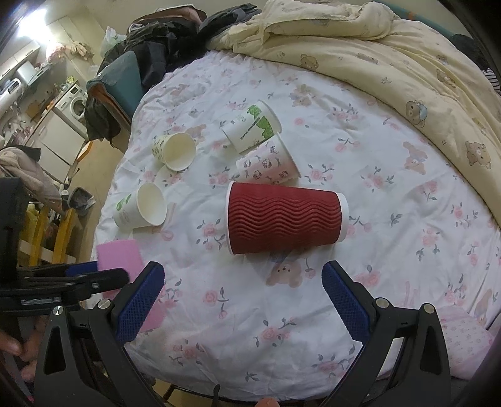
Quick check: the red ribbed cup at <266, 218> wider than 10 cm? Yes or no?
no
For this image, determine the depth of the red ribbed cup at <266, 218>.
about 18.3 cm
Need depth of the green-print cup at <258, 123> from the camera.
about 27.4 cm
